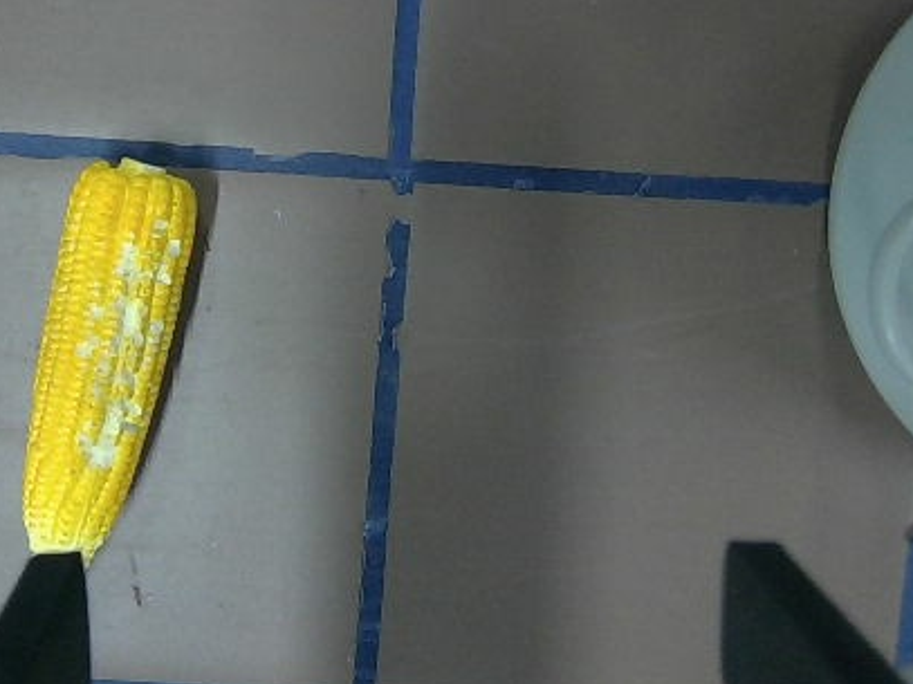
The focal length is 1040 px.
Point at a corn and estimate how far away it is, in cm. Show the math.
Position in the image: (117, 285)
Endpoints: (42, 348), (163, 372)
Span in pixels = √((163 - 42)² + (372 - 348)²) = 123 px
Actual span ≈ 4.8 cm
Depth = focal length × actual span / span in pixels = 1040 × 4.8 / 123 = 40.6 cm
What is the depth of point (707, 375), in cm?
44.7
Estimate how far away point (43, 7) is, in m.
0.435
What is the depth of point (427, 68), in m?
0.437
